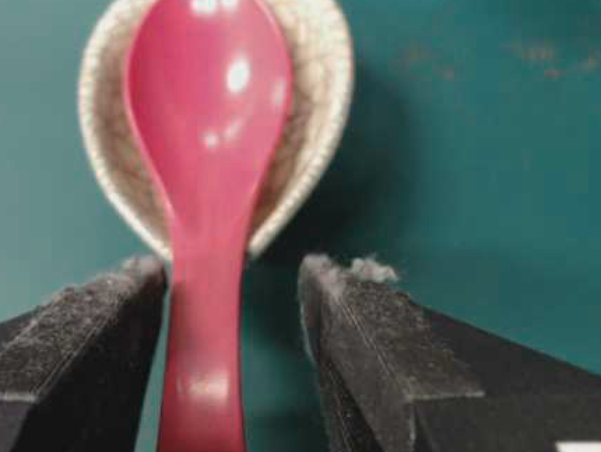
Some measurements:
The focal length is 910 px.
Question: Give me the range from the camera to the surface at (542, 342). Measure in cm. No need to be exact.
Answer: 19 centimetres.

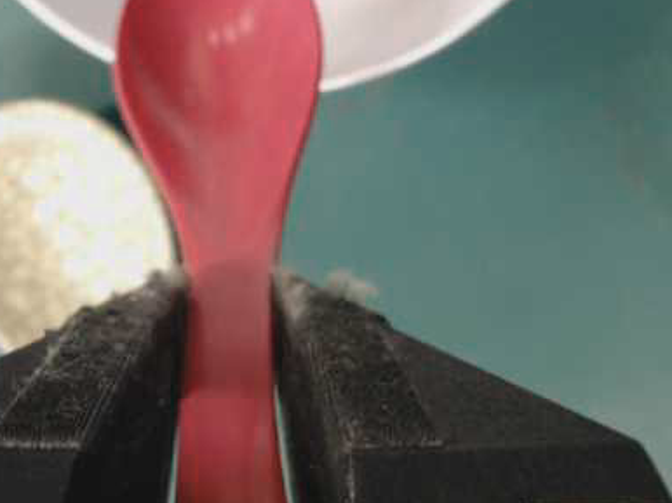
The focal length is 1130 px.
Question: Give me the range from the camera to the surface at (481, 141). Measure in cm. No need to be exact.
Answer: 30 centimetres.

